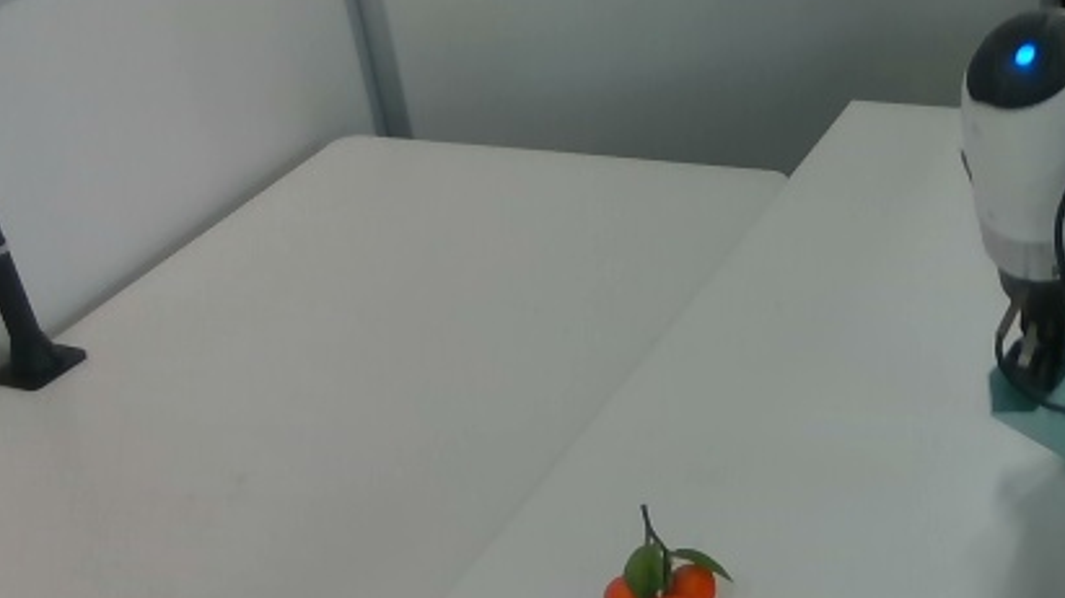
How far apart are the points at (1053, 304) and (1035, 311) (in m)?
0.017
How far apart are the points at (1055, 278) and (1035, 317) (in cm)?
6.3
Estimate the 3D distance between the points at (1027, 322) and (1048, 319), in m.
0.015
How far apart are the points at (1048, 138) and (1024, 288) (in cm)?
17.4
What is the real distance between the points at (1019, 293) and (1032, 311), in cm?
2.0
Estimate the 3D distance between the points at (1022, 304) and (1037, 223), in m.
0.112
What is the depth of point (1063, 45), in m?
0.902
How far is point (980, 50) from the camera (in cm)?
92.7
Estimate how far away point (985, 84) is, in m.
0.916
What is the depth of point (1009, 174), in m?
0.950
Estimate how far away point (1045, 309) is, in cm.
109.5
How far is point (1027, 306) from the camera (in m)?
1.100
